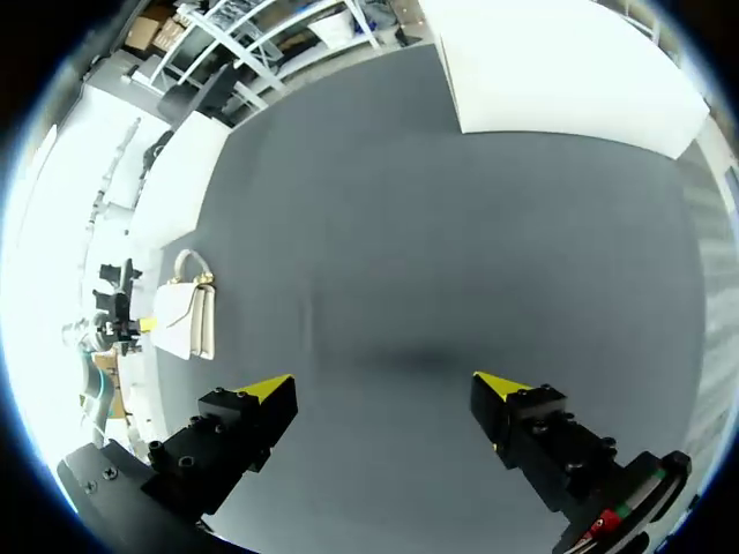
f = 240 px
Comparing the point at <206, 173> with the point at <252, 320>, the nearer to the camera is the point at <252, 320>.
The point at <278, 277> and the point at <252, 320> are 79 mm apart.
Between the point at <460, 380> and the point at <352, 397>, the nearer to the camera turns out to be the point at <460, 380>.
Relative to the camera, the point at <493, 95> sits at a depth of 175 mm.
Judging by eye, the point at <248, 384> is 302 mm from the camera.
